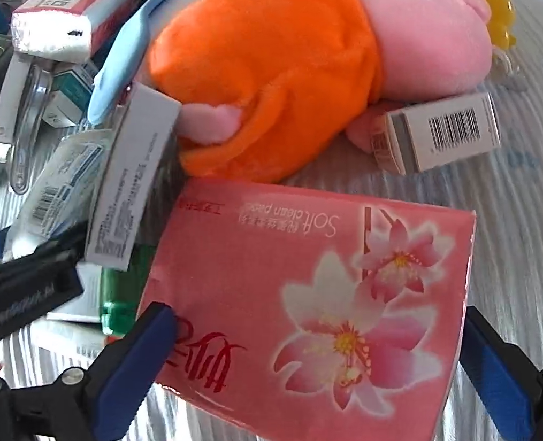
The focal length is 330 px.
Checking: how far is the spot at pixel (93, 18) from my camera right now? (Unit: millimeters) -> around 194 millimeters
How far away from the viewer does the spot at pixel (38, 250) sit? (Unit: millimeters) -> around 114 millimeters
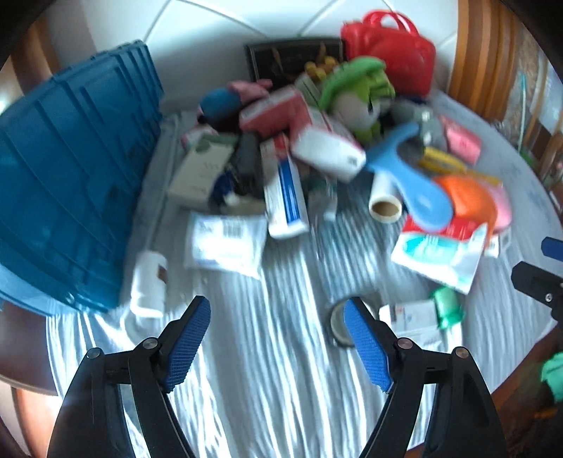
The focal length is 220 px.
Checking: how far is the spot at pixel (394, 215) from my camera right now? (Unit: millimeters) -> around 259 millimeters
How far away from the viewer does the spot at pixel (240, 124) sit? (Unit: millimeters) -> around 322 millimeters
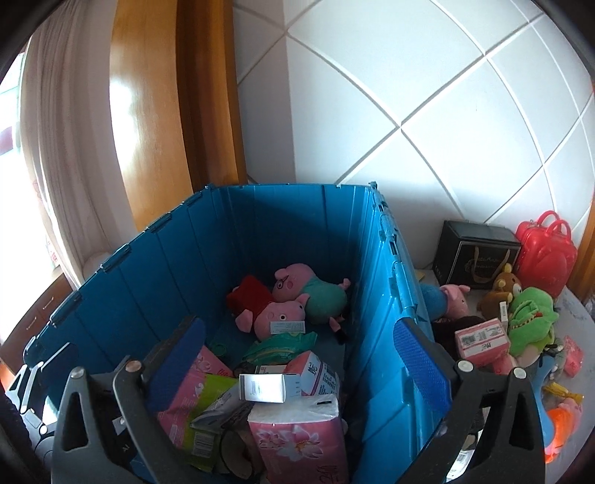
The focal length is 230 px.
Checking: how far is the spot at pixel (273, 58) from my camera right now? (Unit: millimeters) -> around 452 millimeters
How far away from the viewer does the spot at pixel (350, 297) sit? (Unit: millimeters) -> around 533 millimeters
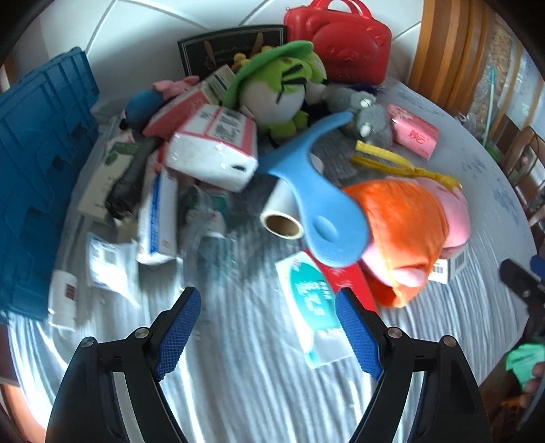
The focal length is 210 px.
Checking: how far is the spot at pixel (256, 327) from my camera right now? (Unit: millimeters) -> around 187 millimeters
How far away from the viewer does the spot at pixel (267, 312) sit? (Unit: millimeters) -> around 194 millimeters
